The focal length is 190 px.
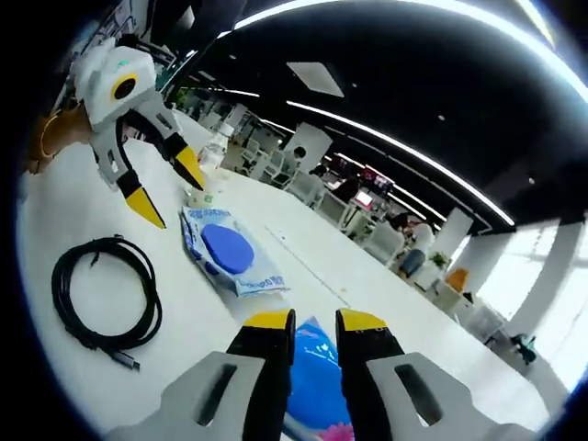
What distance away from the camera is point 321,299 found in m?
0.349

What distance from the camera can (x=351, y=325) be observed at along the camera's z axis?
0.086 metres

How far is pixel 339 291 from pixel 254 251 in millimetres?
212

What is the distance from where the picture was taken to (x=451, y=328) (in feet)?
1.975

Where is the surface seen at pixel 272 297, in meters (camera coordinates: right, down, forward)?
(-0.061, 0.111, 0.275)

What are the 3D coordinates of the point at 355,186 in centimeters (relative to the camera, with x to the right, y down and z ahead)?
(66.9, -59.6, 301.0)

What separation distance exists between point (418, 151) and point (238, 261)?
4.478m

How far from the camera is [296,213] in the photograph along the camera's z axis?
2.762 ft

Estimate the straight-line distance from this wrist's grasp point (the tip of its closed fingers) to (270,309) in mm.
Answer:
154

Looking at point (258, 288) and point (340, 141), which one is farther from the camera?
point (340, 141)

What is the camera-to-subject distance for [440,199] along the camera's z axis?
14.551ft

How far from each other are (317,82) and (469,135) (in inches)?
118.63

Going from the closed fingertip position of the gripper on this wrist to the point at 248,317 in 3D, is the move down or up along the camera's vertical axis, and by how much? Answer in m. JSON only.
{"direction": "down", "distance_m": 0.060}

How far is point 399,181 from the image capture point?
455.8 cm

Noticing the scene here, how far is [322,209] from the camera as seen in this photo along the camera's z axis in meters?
2.832

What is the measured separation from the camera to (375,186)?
3807 mm

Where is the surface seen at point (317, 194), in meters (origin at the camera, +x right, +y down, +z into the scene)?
(0.084, -0.538, 3.554)

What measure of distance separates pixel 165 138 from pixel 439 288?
389.9cm

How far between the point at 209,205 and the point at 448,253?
5.736m

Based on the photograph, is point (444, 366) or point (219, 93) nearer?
point (444, 366)

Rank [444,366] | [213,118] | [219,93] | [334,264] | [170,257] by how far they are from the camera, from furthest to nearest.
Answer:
[219,93]
[213,118]
[334,264]
[444,366]
[170,257]

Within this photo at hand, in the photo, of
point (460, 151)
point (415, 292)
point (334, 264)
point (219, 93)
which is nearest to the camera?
point (334, 264)

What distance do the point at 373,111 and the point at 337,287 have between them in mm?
4164

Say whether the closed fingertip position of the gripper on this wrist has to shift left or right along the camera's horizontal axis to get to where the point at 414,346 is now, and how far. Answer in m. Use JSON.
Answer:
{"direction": "right", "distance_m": 0.225}

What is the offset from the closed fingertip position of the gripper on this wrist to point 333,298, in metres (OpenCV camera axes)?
(0.032, 0.097, 0.250)

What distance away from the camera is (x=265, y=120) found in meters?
4.818
